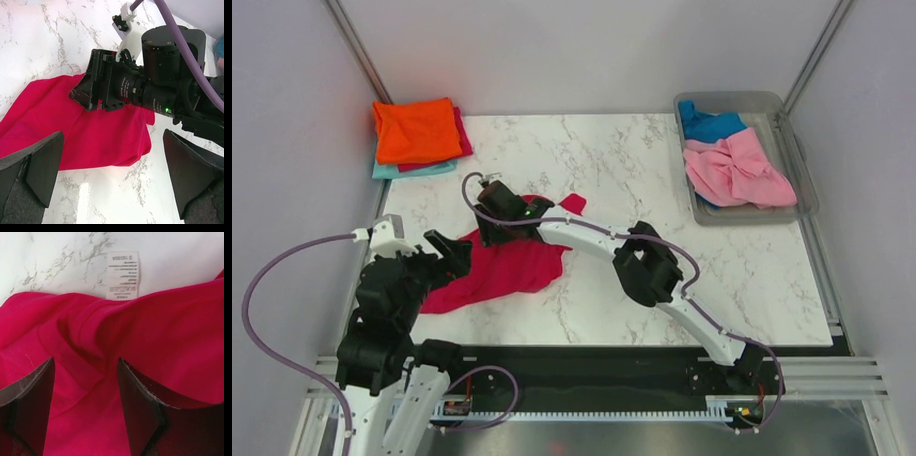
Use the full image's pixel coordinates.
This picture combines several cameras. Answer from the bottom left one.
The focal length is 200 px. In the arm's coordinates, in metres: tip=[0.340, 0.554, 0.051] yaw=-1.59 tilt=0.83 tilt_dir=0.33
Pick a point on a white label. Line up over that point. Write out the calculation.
White label: pixel (123, 275)
Going straight down, the gripper lands at: (87, 362)
Error right in the picture ≈ 0.024 m
Error up in the picture ≈ 0.069 m
Picture right, in the arm's axes = (cos(yaw), sin(yaw)) = (cos(-1.59), sin(-1.59)) = (-0.019, -1.000)
Picture up, in the arm's axes = (-sin(yaw), cos(yaw)) = (1.000, -0.019)
Move = error right * picture right + error up * picture up = 0.024 * (-0.019, -1.000) + 0.069 * (1.000, -0.019) = (0.069, -0.025) m
Target = tip + move = (0.340, 0.554) + (0.069, -0.025) = (0.409, 0.529) m
Distance to move = sqrt(0.069^2 + (-0.025)^2) = 0.073 m
Lined up before the move (within 0.02 m)? 0.073 >= 0.02, so no
